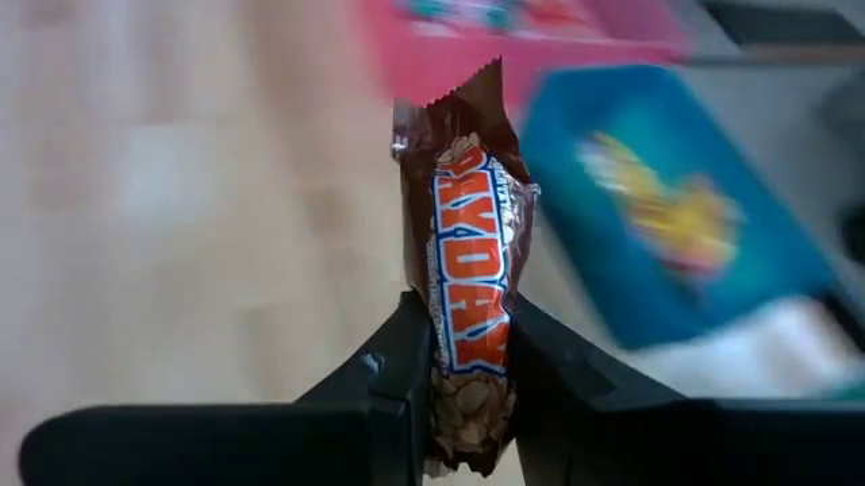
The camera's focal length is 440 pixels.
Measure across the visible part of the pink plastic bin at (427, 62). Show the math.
Physical size ≈ 25.0 cm
Edges: (373, 53), (685, 53)
Apparent size = 685 − 373 = 312 px
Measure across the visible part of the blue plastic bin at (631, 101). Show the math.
Physical size ≈ 13.5 cm
Edges: (566, 250), (740, 154)
Apparent size = √((740 − 566)² + (250 − 154)²) = 199 px
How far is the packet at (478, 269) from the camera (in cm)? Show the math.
Physical size ≈ 2.5 cm
Edges: (407, 277), (524, 264)
Apparent size = √((524 − 407)² + (277 − 264)²) = 118 px
Depth = focal length × physical size ÷ apparent size = 440 × 2.5 ÷ 118 = 9.3 cm
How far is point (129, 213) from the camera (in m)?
0.229
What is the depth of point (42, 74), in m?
0.255
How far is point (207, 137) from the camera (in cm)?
26.5
